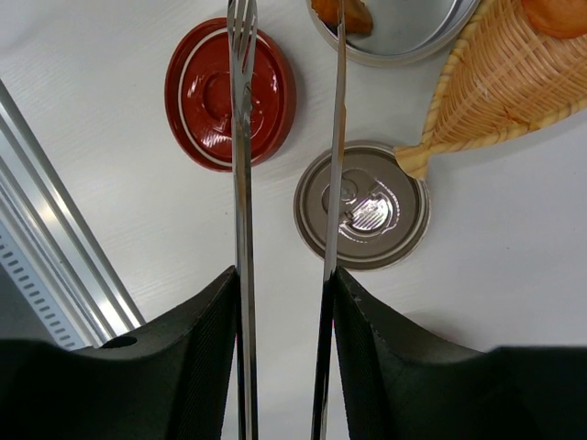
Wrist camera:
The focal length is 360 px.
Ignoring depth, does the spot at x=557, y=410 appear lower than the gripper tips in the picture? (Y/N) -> Y.
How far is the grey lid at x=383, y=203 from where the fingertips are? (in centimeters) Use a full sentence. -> The Euclidean distance from the gripper fingertips to the grey lid at x=383, y=203 is 18.8 cm.
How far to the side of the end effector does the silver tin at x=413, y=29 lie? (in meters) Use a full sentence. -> Compared with the fingertips, the silver tin at x=413, y=29 sits off to the side by 0.094 m to the right.
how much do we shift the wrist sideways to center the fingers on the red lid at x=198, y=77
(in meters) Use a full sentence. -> The left-right offset of the red lid at x=198, y=77 with respect to the end effector is 0.075 m to the left.
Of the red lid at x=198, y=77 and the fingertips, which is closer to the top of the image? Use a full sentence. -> The red lid at x=198, y=77 is nearer the top of the image than the fingertips.
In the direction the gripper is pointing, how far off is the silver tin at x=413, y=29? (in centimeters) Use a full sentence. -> In the pointing direction, the distance still to close between the jaws and the silver tin at x=413, y=29 is 20.1 cm.
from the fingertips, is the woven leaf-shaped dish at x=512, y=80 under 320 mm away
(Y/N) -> Y
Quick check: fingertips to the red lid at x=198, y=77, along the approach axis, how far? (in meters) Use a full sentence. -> Along the tool axis, the red lid at x=198, y=77 sits beyond the tool tip by 0.206 m.
